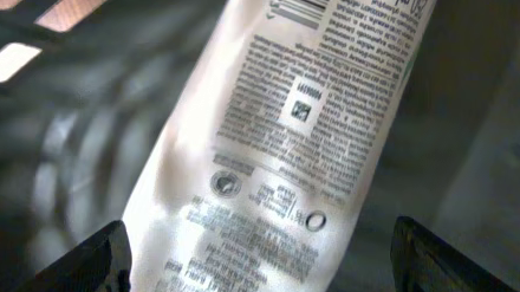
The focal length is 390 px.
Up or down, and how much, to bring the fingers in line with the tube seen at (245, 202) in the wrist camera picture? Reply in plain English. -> From the hand camera's perspective, the tube is offset from the gripper centerline by 0.3 cm up.
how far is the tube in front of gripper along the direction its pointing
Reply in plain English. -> Along the gripper's pointing direction, the tube lies ahead of the fingertips by 1.1 cm.
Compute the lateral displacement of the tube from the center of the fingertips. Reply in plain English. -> Lining my fingers up with the tube takes a sideways move of 0.4 cm left.
